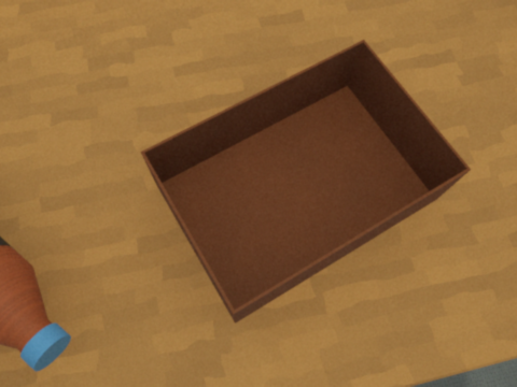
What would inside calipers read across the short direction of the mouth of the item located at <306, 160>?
Approx. 13.0cm

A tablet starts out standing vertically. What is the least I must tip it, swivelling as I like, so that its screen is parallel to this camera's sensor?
Approx. 69 degrees

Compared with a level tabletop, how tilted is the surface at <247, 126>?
Approx. 90 degrees

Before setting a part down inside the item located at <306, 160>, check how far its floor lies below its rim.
Approx. 6.2cm

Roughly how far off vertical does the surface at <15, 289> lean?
Approx. 42 degrees

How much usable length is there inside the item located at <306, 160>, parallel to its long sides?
Approx. 19.6cm

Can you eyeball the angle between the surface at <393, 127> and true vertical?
Approx. 0 degrees

